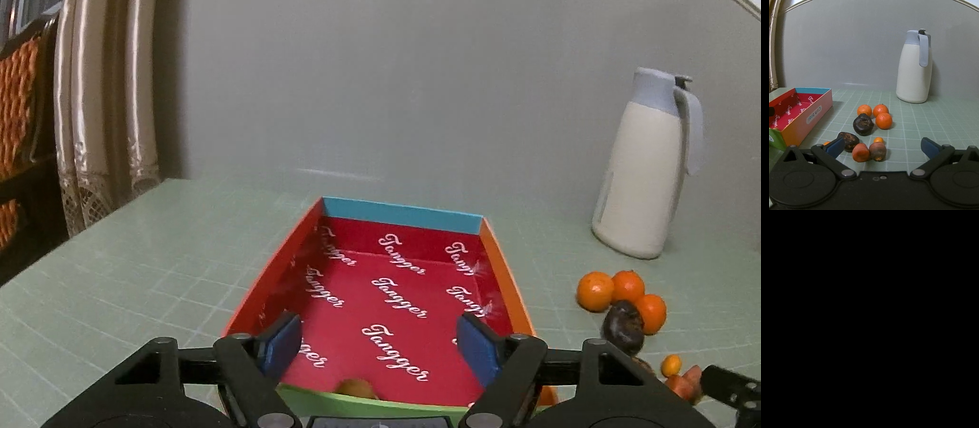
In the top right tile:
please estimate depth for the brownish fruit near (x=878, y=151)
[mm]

Roughly 188 mm.

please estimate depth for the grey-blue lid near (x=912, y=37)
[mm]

Roughly 344 mm.

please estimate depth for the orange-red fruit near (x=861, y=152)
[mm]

Roughly 180 mm.

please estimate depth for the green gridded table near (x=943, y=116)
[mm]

Roughly 356 mm.

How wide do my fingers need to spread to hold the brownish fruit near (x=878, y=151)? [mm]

Roughly 28 mm.

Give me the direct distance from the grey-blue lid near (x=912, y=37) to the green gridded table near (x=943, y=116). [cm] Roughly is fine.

Roughly 28 cm.

